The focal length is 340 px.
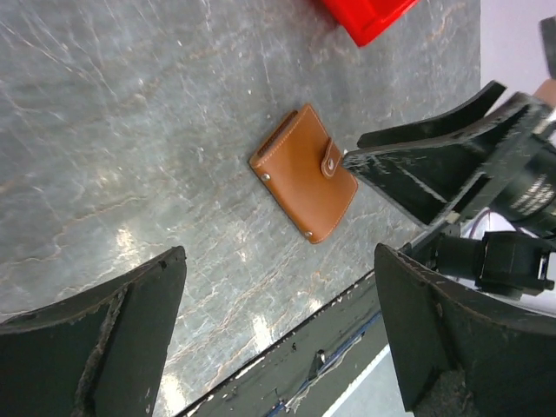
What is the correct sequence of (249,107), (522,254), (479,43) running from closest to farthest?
(249,107) → (522,254) → (479,43)

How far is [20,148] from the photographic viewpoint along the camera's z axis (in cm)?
16.9

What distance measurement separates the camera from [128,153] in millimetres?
206

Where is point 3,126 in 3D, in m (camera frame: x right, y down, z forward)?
(-0.136, -0.040, 0.164)

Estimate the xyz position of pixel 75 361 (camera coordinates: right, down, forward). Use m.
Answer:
(-0.043, 0.032, 0.070)

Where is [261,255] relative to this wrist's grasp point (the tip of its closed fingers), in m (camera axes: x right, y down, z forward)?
(-0.017, 0.020, 0.140)

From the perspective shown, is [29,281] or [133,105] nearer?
[29,281]

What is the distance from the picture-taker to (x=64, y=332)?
0.07 metres

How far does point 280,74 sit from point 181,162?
0.395 ft

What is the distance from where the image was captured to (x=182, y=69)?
0.741ft

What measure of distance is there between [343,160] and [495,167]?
0.323 feet

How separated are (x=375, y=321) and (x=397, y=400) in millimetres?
160

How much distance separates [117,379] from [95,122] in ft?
0.51

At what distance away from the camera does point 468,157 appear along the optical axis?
217 mm

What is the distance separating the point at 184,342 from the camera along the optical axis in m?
0.24

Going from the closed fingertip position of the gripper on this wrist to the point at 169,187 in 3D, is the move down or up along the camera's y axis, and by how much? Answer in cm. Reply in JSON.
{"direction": "up", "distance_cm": 3.5}

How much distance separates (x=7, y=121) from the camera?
0.542 feet

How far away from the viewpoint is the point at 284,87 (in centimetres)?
29.2

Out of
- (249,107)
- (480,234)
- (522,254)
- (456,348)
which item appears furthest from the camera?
(480,234)

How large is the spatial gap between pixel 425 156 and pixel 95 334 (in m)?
0.22

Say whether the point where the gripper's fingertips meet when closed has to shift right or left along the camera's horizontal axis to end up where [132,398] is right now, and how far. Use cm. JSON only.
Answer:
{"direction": "left", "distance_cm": 4.1}

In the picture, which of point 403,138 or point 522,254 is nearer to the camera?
point 403,138

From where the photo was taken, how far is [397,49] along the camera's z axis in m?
0.42

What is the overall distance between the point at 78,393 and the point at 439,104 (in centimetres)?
57.0

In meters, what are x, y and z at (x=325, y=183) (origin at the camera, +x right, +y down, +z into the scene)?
(0.038, -0.023, 0.310)

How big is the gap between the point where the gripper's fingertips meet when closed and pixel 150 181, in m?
0.11

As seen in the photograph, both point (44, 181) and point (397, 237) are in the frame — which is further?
point (397, 237)
